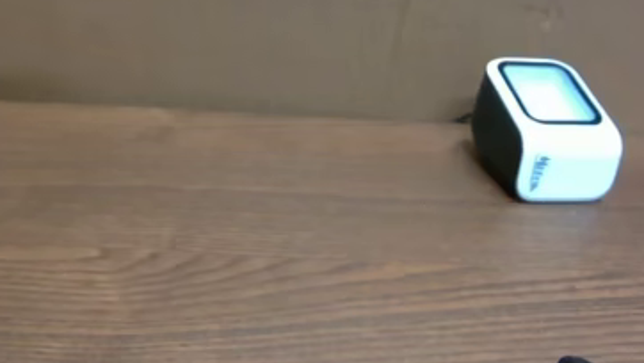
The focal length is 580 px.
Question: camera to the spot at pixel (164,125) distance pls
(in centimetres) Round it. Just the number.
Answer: 56

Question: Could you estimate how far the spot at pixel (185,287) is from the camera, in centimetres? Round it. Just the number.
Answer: 36

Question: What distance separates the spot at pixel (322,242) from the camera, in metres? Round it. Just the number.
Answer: 0.43

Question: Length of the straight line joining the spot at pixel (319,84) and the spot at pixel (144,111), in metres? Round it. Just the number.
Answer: 0.19

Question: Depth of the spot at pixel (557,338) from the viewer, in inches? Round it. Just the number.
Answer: 15

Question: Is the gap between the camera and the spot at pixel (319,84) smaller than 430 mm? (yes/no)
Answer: No.

